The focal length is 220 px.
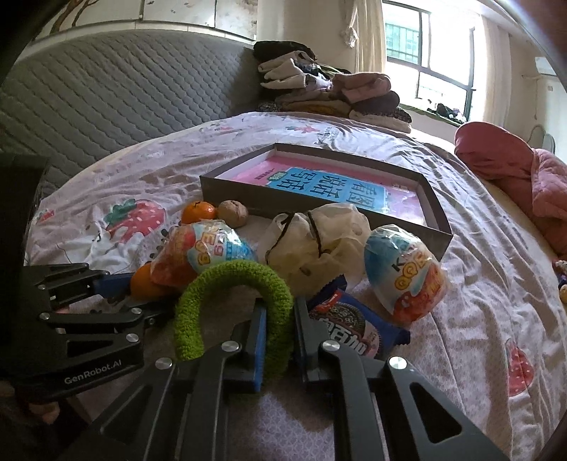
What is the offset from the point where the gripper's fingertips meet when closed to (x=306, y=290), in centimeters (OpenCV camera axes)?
(1.5, -0.8, 1.4)

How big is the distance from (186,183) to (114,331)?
295mm

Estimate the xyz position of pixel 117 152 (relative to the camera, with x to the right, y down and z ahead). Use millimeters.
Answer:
(-553, -323, 523)

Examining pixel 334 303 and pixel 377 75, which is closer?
pixel 334 303

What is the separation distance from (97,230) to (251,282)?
0.250 m

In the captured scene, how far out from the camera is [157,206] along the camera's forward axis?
10.20 inches

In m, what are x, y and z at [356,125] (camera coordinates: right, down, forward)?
(0.319, -0.524, 0.780)

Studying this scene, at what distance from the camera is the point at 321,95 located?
1120 millimetres

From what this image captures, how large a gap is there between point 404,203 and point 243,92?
1277 mm

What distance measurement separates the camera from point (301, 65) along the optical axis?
3.501 feet

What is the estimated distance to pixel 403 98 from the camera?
221.8cm

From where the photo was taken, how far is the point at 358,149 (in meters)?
0.514

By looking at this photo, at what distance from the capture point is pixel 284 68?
1.036 m

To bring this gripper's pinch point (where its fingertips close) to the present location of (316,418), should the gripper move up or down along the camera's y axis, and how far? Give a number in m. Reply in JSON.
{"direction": "down", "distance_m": 0.057}

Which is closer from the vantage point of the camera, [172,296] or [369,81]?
[172,296]

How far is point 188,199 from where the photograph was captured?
28.5cm

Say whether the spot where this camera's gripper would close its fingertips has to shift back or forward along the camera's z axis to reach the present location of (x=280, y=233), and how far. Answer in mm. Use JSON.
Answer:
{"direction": "forward", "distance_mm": 22}

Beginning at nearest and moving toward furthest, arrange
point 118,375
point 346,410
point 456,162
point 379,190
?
point 346,410 → point 118,375 → point 379,190 → point 456,162

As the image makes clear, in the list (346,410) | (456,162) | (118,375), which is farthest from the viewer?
(456,162)

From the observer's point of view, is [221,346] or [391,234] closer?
[221,346]

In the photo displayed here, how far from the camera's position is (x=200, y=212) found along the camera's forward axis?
0.206m

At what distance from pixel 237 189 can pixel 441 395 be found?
250mm

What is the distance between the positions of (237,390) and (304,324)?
0.134 ft

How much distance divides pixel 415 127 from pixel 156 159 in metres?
2.930

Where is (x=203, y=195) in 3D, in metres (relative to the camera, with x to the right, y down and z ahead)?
(-0.104, -0.070, 0.273)

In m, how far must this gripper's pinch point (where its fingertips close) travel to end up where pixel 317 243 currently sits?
0.049

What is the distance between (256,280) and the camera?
0.116m
